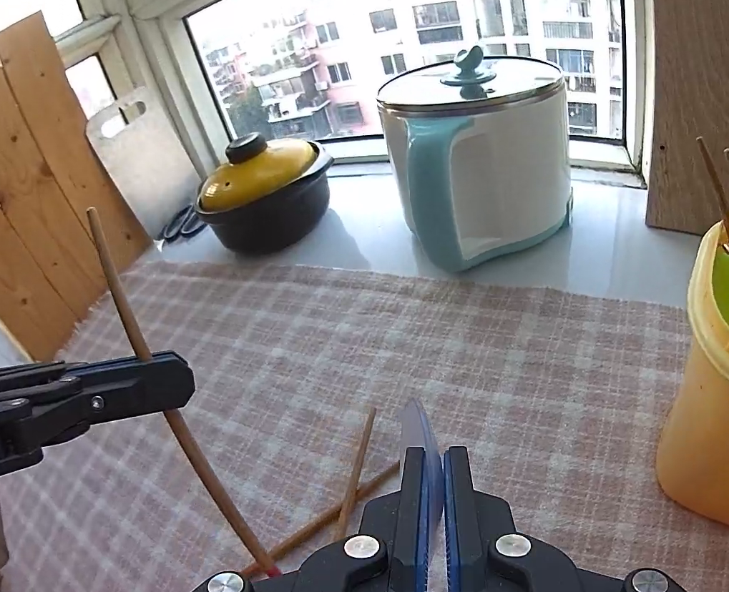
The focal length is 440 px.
1. Please tell me the depth of the surface at <173, 459> as seen from the camera.
323 mm.
2. Would you say the surface at <597, 548> or the surface at <691, 305> is farther from the camera?
The surface at <597, 548>.
3. Let me know the depth of the surface at <194, 372>.
392 mm.
4. How far away does the surface at <205, 520> sit from the point where this was shot?
274 mm.
